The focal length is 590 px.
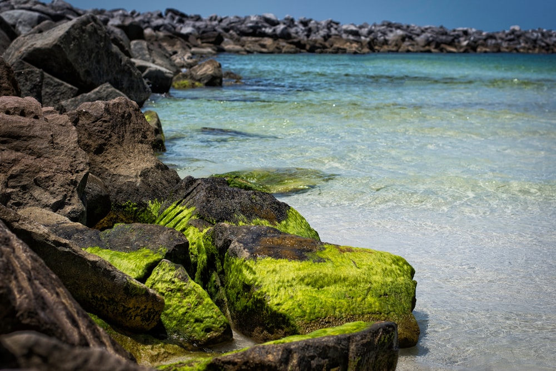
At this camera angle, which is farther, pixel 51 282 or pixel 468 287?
pixel 468 287

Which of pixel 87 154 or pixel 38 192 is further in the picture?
pixel 87 154

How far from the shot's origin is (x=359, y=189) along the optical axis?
753 cm

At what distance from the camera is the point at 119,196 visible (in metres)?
5.51

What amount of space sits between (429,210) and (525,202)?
1269mm

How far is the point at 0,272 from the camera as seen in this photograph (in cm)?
195

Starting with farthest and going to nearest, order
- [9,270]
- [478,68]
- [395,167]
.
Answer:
[478,68]
[395,167]
[9,270]

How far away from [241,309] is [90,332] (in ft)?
5.49

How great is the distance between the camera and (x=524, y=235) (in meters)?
5.96

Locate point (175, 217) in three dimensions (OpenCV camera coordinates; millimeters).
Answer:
(-837, 262, 4863)

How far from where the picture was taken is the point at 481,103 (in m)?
17.0

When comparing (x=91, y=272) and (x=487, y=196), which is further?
(x=487, y=196)

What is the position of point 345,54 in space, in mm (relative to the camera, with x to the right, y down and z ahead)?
(6556, -12707, 57500)

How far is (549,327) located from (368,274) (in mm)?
1337

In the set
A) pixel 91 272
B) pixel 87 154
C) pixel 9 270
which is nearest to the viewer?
pixel 9 270

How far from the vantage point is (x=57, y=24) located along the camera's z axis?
14641 mm

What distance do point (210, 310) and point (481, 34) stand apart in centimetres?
8074

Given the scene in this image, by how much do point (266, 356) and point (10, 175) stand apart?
9.25 ft

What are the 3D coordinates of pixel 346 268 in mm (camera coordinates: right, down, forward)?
(449, 543, 3873)

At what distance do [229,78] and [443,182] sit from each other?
60.8 ft

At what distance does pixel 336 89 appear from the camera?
21438 mm

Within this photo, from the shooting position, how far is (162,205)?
5.31 metres

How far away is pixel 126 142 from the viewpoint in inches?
236
